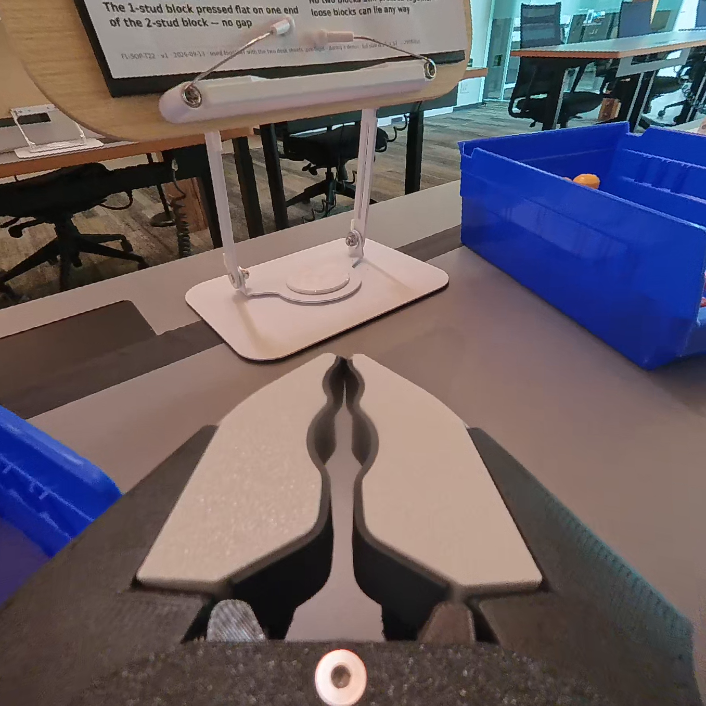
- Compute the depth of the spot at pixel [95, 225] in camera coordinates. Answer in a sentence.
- Measured from the camera, the spot at pixel [95, 225] is 282.9 cm away.
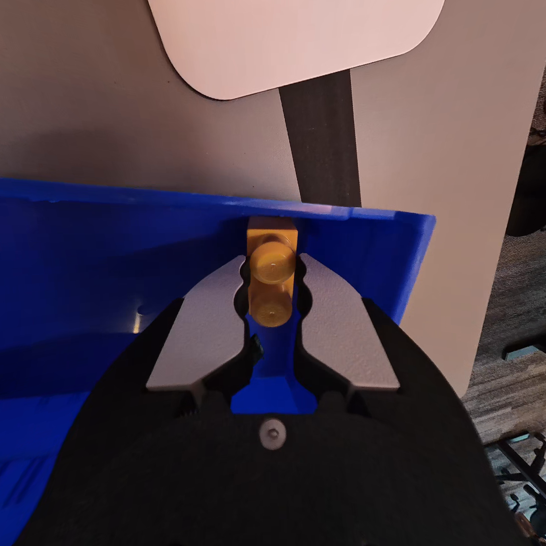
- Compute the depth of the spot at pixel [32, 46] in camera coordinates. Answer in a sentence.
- Measured from the camera, the spot at pixel [32, 46] is 11.8 cm away.
